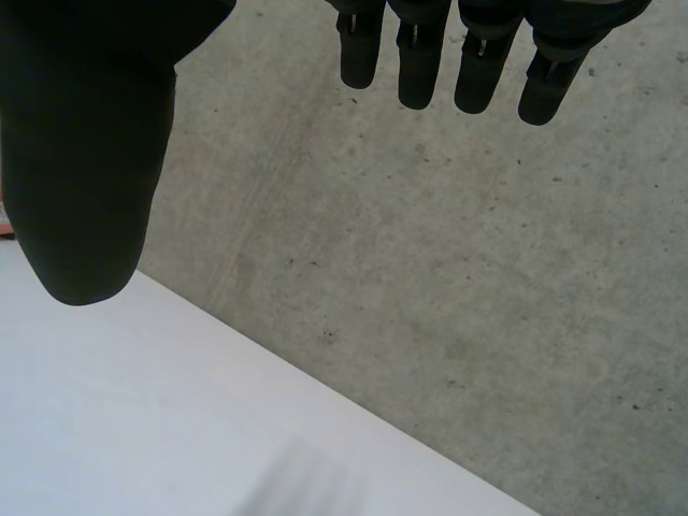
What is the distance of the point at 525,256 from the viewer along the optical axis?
2.018 feet

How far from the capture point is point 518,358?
624 millimetres

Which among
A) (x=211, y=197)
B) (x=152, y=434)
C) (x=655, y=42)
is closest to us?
(x=152, y=434)

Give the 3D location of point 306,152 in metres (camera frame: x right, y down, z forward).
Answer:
(-0.054, -0.165, 0.684)

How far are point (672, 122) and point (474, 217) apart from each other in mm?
284

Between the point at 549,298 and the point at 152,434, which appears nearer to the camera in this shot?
the point at 152,434

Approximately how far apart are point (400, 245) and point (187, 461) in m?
0.409

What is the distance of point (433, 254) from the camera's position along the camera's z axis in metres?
0.645

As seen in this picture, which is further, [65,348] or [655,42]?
[655,42]

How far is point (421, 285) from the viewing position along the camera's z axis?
652mm

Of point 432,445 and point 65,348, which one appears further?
point 432,445

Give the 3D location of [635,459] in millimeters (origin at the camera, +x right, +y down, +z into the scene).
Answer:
(418, 290, 593)

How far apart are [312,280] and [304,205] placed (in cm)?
12.1

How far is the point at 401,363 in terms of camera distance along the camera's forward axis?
66.5 cm

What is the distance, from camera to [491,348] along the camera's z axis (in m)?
0.632

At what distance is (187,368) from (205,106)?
17.24 inches

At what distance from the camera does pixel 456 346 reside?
64.4 cm

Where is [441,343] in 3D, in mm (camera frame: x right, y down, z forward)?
(155, 136, 649)

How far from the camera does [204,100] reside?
28.41 inches

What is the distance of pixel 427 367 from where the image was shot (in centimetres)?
65.6

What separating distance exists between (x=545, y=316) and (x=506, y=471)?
9.58 inches

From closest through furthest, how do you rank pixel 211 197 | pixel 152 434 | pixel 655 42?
pixel 152 434 → pixel 655 42 → pixel 211 197

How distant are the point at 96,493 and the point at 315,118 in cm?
55.7
